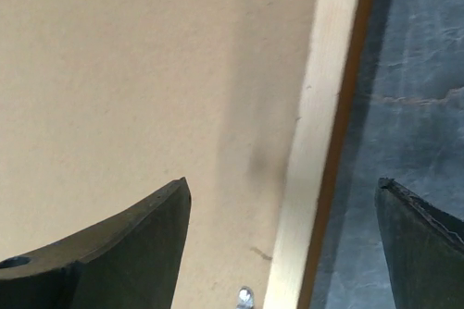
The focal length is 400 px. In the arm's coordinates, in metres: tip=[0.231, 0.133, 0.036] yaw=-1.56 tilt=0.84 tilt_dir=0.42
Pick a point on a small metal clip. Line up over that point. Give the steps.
Small metal clip: at (245, 302)
Spot straight below the gripper: (297, 179)
Offset right in the image ≈ -0.031 m
Offset up in the image ≈ -0.067 m
Image right, in the arm's axes = (cos(yaw), sin(yaw)) = (cos(-1.56), sin(-1.56)) = (0.011, -1.000)
Image up, in the arm's axes = (-sin(yaw), cos(yaw)) = (1.000, 0.011)
Move = offset right · image right + offset up · image up = -0.031 · (0.011, -1.000) + (-0.067) · (1.000, 0.011) = (-0.067, 0.030) m
New position = tip + move = (0.231, 0.133) + (-0.067, 0.030) = (0.164, 0.163) m
Length of the move = √((-0.067)² + 0.030²) = 0.073 m
Lined up before the move (within 0.02 m)? 0.073 ≥ 0.02, so no
